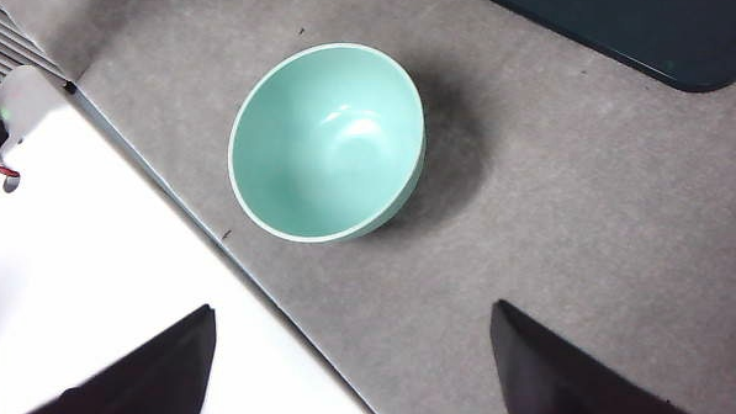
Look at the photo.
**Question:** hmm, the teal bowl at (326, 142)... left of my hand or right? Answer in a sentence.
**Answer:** From the hand's current position, the teal bowl is to the left.

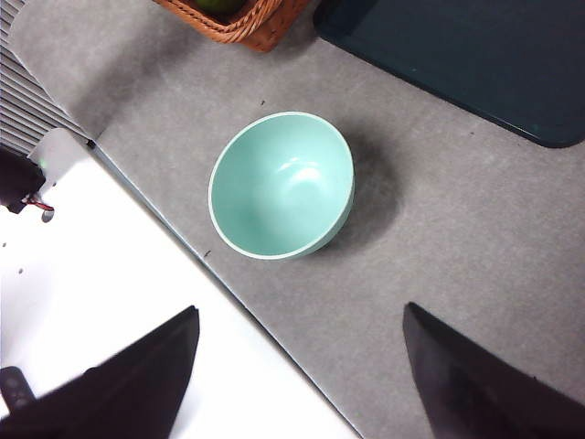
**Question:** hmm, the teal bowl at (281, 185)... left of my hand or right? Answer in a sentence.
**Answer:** From the hand's current position, the teal bowl is to the left.

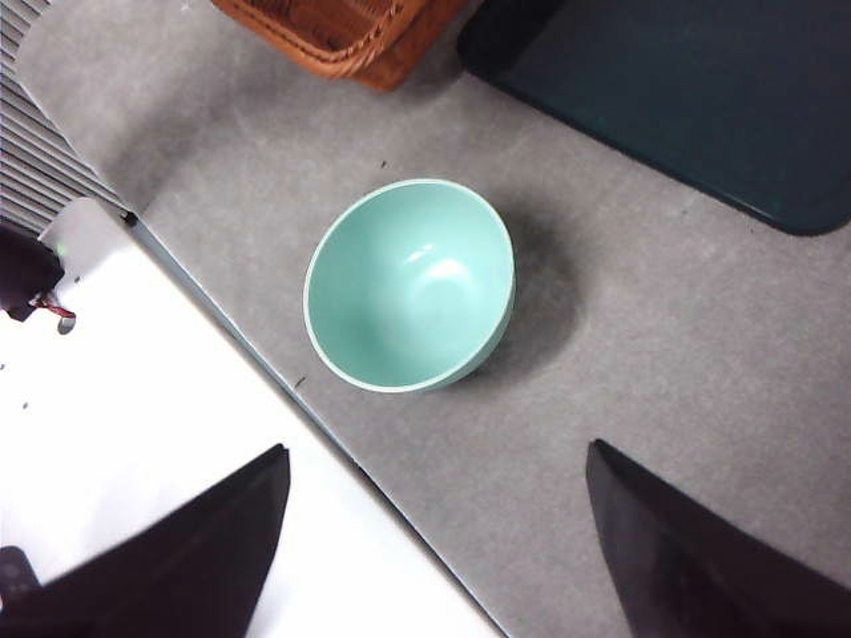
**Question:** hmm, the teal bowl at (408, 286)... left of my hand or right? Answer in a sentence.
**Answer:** From the hand's current position, the teal bowl is to the left.

